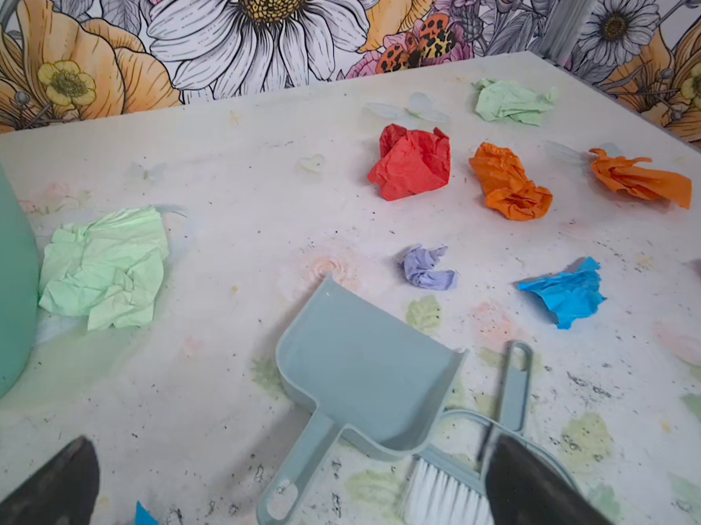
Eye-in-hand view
To reach the pale green scrap near (101, 274), which way would the dustpan need to slide across the image, right or left?
left
left or right: which way should the blue scrap near (568, 291) move to be centred horizontally in the shot?
left
The lilac scrap near (422, 259) left or right of gripper?
right
I need the image direction: is the lilac scrap near (422, 259) up or down from the dustpan in this shot?
up
